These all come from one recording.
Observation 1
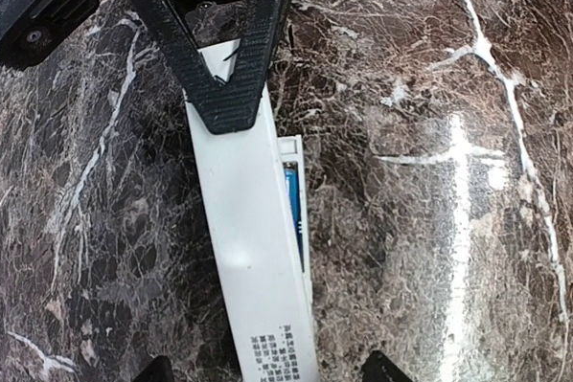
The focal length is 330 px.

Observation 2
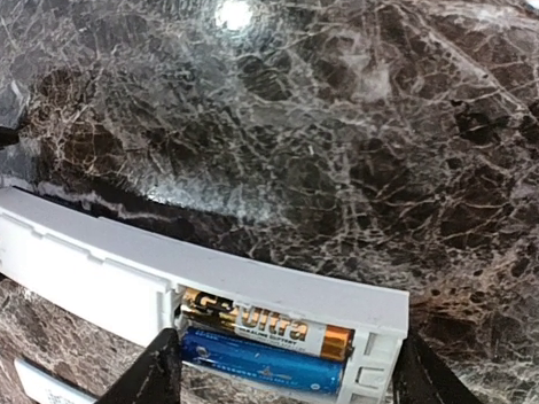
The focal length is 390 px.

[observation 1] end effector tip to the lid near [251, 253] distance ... 39 millimeters
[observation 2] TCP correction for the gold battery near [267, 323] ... left 4 millimeters; up 13 millimeters
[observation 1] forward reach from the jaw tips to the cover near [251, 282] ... 23 millimeters
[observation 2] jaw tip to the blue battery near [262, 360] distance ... 9 millimeters
